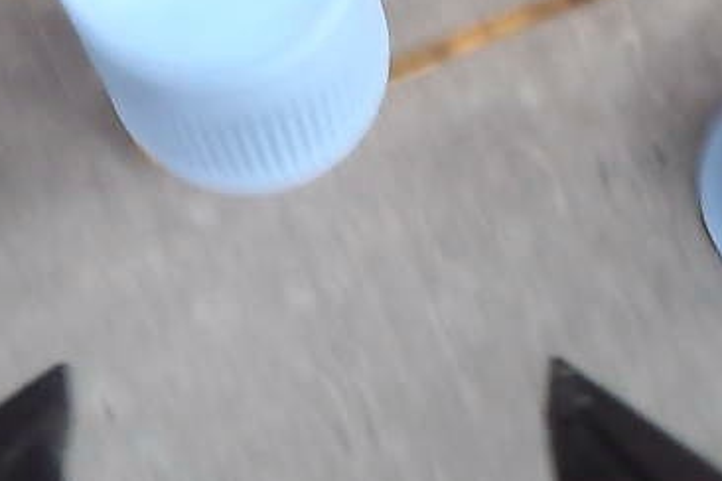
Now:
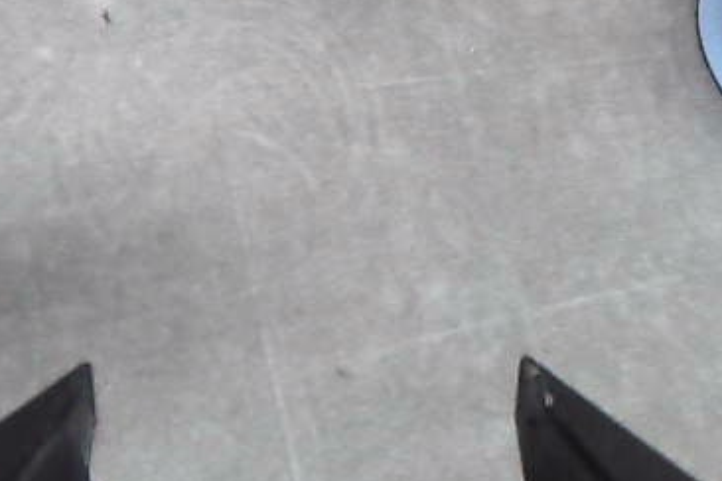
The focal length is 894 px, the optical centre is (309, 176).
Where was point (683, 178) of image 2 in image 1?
[697, 381]
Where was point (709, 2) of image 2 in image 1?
[709, 175]
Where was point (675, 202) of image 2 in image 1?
[690, 409]
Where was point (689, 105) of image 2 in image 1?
[697, 299]
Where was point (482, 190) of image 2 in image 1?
[489, 462]
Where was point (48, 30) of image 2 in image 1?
hidden
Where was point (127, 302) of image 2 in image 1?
out of view
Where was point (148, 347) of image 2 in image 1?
out of view
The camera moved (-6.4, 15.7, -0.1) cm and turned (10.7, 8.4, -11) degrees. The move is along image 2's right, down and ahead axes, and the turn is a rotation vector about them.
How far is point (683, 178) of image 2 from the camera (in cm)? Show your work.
Same point in image 1: (697, 381)
Lens distortion: small
Corrected for the turn = (697, 381) rotated by (-10.7, -8.4, 11) degrees = (509, 612)
Disparity in y = 612 - 178 = 434 px
Pixels from centre = 612 - 176 = 436 px
Depth = (focal length * move down - pixels from centre * move ahead) / disparity = (894 * 15.7 - 436 * (-0.1)) / 434 = (14035.8 - (-43.6)) / 434 = 14079.4 / 434 = 32.4 cm
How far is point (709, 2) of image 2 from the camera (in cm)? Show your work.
Same point in image 1: (709, 175)
Lens distortion: small
Corrected for the turn = (709, 175) rotated by (-10.7, -8.4, 11) degrees = (546, 401)
Disparity in y = 401 - 2 = 399 px
Pixels from centre = 401 - 176 = 225 px
Depth = (focal length * move down - pixels from centre * move ahead) / disparity = (894 * 15.7 - 225 * (-0.1)) / 399 = (14035.8 - (-22.5)) / 399 = 14058.3 / 399 = 35.2 cm
